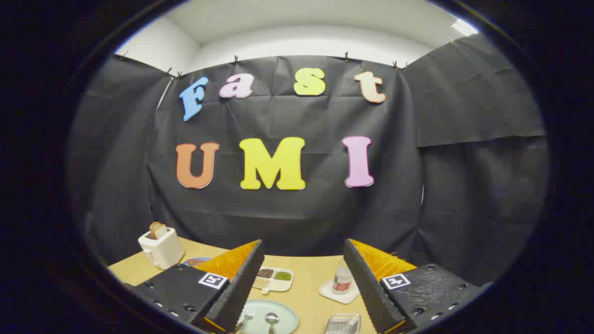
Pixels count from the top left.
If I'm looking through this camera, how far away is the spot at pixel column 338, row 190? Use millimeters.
Its depth is about 809 mm.
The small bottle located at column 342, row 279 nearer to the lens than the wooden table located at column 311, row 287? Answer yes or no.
Yes
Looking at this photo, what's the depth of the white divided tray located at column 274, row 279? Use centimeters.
The white divided tray located at column 274, row 279 sits about 46.1 cm away.
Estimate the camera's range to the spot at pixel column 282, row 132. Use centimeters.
83.8 cm, roughly.
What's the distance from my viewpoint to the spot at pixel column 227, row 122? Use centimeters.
83.4 cm or so.
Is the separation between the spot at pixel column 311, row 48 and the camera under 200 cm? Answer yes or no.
Yes
